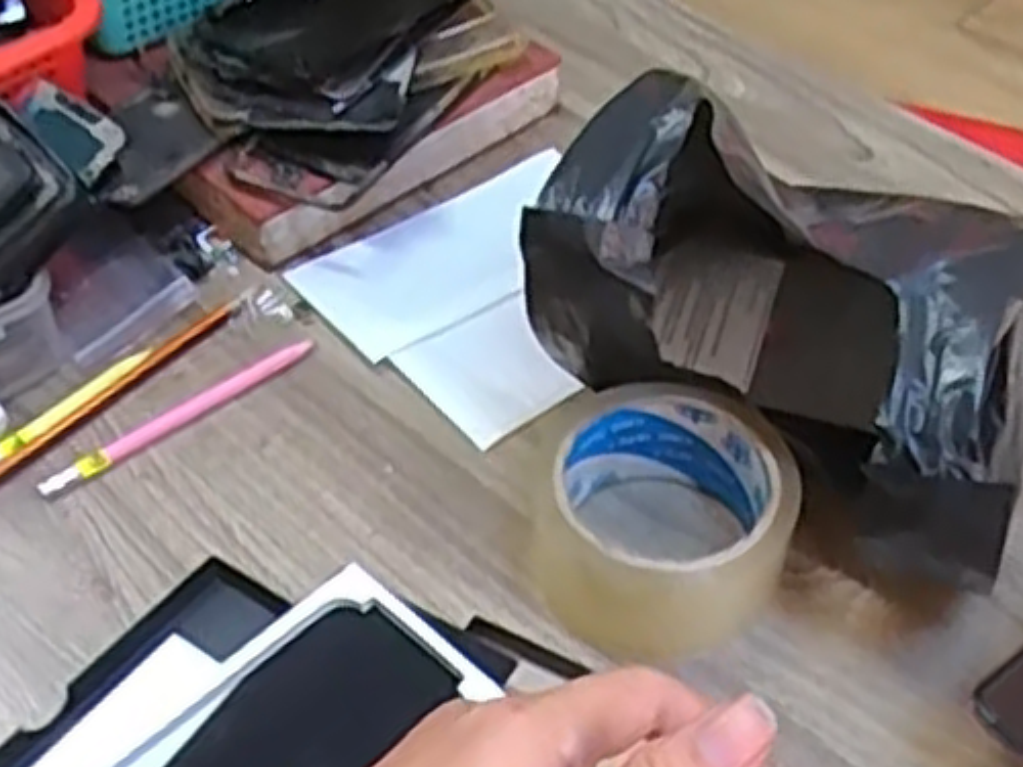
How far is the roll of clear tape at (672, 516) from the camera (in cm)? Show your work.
Opposite edges: (665, 382), (665, 663)
True span across the line of sight ≈ 10.6 cm
Apparent span = 663 - 382 = 281 px
Focal length ≈ 1280 px
Depth = focal length · true span / apparent span = 1280 · 10.6 / 281 = 48.3 cm
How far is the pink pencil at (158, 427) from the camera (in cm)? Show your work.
Opposite edges: (39, 494), (313, 343)
True span across the line of sight ≈ 13.2 cm
Apparent span = √((313 - 39)² + (494 - 343)²) = 313 px
Depth = focal length · true span / apparent span = 1280 · 13.2 / 313 = 54.0 cm
